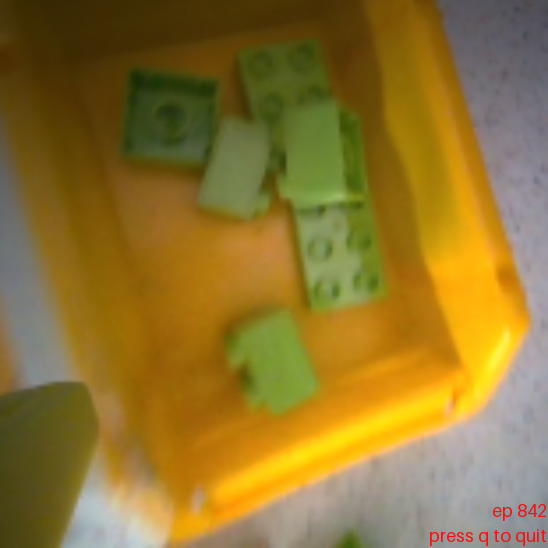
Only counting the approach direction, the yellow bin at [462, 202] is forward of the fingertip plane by 7.7 cm.
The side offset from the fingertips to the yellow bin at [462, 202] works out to 3.0 cm to the right.
